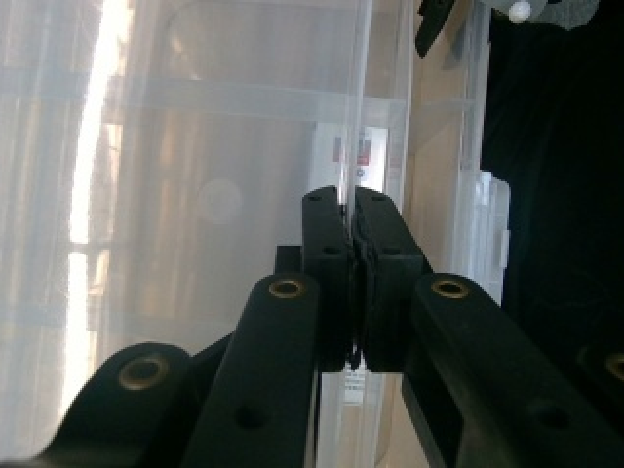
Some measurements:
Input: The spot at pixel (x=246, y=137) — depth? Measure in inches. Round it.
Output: I'd say 8 inches.
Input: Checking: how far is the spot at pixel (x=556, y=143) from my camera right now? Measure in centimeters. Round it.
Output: About 28 centimeters from the camera.
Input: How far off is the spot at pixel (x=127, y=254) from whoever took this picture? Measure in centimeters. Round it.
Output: The depth is 20 centimeters.
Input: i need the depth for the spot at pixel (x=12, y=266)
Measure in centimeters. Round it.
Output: The depth is 20 centimeters.
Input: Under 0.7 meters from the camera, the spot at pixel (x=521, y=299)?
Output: yes
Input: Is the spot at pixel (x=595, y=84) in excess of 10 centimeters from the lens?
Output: yes
